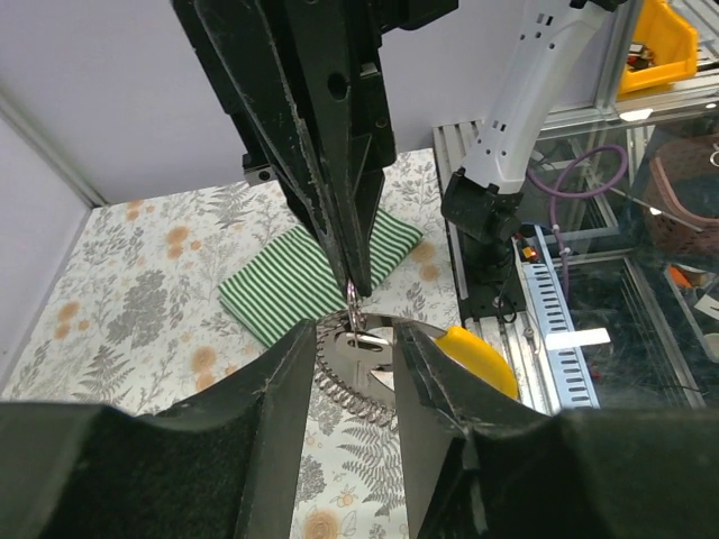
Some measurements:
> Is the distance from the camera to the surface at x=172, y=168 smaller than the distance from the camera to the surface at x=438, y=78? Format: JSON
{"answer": false}
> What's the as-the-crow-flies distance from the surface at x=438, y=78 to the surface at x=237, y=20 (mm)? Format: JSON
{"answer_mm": 672}
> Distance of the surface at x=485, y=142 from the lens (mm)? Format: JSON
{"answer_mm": 486}
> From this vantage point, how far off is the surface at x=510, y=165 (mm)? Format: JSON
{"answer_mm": 478}
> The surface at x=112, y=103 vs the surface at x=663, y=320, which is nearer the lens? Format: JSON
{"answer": "surface at x=663, y=320"}
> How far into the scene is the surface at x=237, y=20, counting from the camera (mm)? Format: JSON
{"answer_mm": 152}
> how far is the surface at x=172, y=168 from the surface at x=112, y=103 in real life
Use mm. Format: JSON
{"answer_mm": 156}
